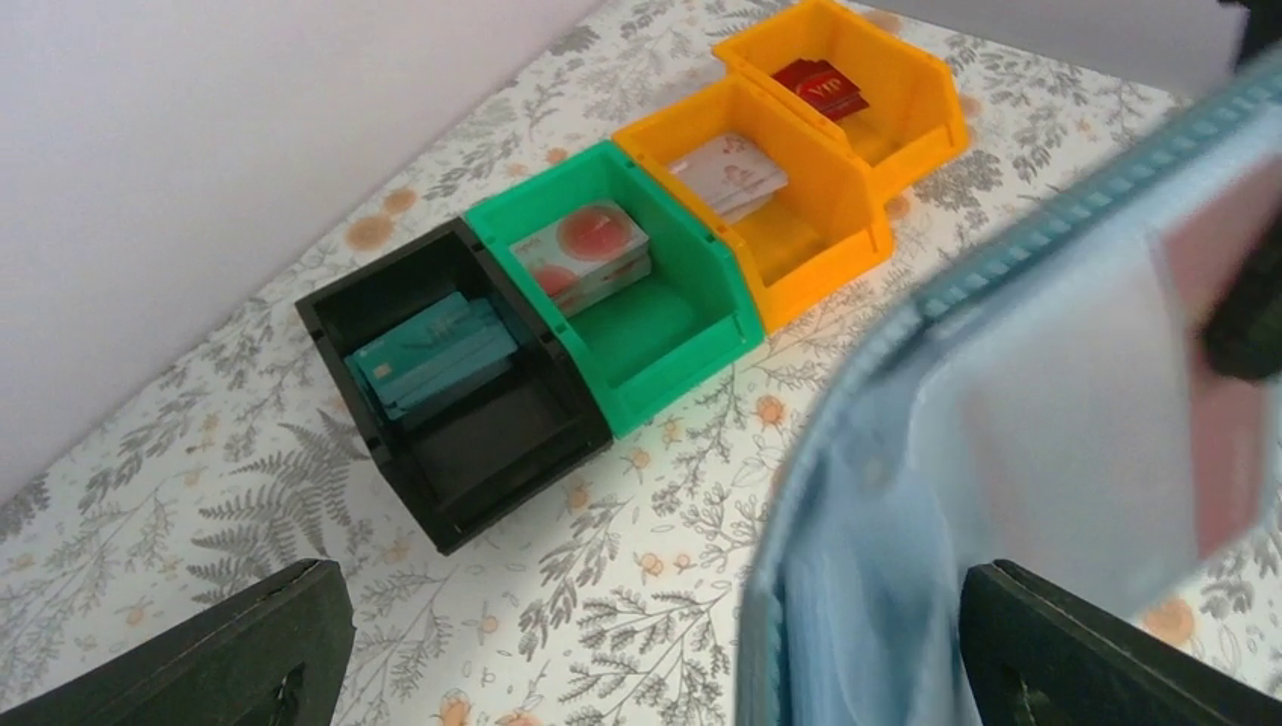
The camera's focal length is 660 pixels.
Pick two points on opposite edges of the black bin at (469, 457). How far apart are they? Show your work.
Physical span ≈ 11.9 cm
Edge pixels: (361, 435), (538, 315)
Span in the image = sqrt((538 - 361)^2 + (435 - 315)^2) = 214 px
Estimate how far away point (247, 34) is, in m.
0.430
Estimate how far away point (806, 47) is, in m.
0.570
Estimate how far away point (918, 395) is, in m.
0.078
